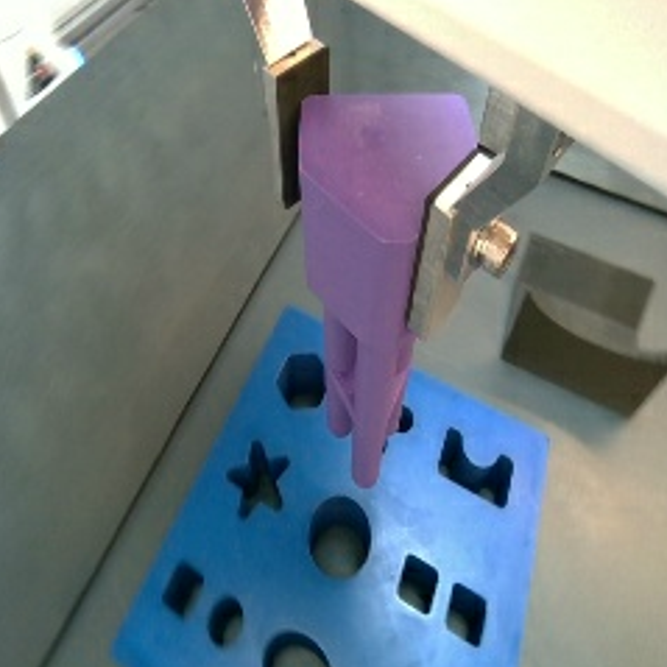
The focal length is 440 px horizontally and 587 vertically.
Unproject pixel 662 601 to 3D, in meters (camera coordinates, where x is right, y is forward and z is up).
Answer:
(0.245, 0.325, -0.150)

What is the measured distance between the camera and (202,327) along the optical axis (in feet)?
1.31

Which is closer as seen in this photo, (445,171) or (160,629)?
(445,171)

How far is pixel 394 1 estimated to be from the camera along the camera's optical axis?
78mm

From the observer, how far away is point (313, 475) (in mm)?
316

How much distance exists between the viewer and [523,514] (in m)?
0.30

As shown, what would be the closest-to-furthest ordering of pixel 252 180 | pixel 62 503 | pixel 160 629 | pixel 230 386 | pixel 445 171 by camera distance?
1. pixel 445 171
2. pixel 160 629
3. pixel 62 503
4. pixel 230 386
5. pixel 252 180

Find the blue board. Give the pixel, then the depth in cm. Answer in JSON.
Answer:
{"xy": [274, 556], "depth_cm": 29.1}

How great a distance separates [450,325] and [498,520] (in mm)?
170

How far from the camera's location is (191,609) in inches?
11.97

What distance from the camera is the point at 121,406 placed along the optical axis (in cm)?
33.2

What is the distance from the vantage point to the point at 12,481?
0.26m

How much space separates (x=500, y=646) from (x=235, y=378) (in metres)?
0.27

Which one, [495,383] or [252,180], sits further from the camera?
[252,180]

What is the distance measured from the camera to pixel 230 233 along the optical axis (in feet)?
1.37

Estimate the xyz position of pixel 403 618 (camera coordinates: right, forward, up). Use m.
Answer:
(0.044, 0.275, -0.135)

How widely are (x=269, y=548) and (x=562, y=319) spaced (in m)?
0.33

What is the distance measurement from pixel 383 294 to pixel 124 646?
249 millimetres
